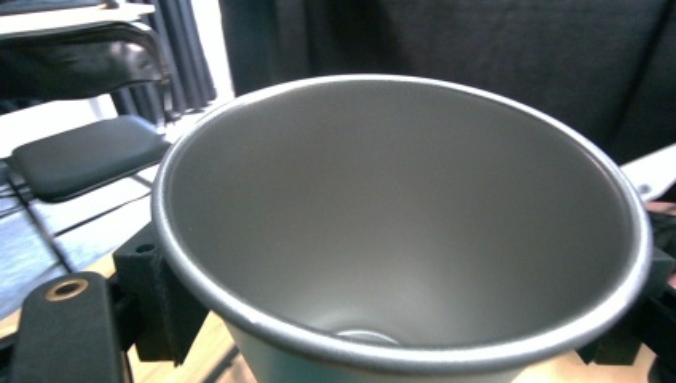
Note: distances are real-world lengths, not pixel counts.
Euclidean distance the spot at pixel (x=67, y=157) to the spot at pixel (x=230, y=31) ... 2.3 feet
camera depth of the spot at pixel (x=67, y=157) ... 3.1 feet
straight-line distance the spot at pixel (x=172, y=67) to the spot at pixel (x=327, y=47) ... 4.0 feet
farther one between the spot at pixel (x=327, y=47) and the spot at pixel (x=198, y=88) ... the spot at pixel (x=198, y=88)
depth of the spot at pixel (x=172, y=67) ... 6.9 feet
closest between the spot at pixel (x=600, y=34) and the spot at pixel (x=230, y=31) ... the spot at pixel (x=600, y=34)
